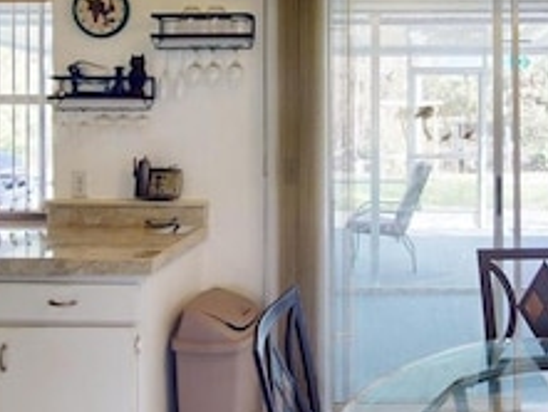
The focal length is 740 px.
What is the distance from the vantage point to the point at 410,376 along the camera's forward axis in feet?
8.02

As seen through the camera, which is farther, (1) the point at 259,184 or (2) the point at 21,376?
(1) the point at 259,184

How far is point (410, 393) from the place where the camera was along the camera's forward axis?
2314 mm

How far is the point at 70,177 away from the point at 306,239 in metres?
1.14

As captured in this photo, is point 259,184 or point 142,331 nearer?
point 142,331

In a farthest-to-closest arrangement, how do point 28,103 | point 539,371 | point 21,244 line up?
point 28,103, point 21,244, point 539,371

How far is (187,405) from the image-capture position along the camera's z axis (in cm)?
304

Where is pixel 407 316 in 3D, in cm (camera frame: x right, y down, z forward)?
(66, 52, 370)

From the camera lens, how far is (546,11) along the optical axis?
11.5 ft

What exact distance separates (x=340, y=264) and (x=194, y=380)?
34.6 inches

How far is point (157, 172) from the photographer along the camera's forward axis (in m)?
3.43

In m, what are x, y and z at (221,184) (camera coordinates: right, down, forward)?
(-0.24, -0.11, 3.47)

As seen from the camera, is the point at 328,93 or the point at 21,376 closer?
the point at 21,376

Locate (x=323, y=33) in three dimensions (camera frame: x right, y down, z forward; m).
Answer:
(0.23, -0.79, 3.28)

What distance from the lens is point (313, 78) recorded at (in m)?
3.29

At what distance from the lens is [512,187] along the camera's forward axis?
356 cm

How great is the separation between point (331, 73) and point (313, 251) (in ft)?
2.70

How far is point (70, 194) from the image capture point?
138 inches

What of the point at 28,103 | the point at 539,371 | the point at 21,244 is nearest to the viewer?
the point at 539,371

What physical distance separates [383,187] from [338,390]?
0.96 metres

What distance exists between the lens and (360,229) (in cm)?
355

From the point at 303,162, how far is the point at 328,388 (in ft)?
3.42

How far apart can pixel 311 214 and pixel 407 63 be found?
87 centimetres
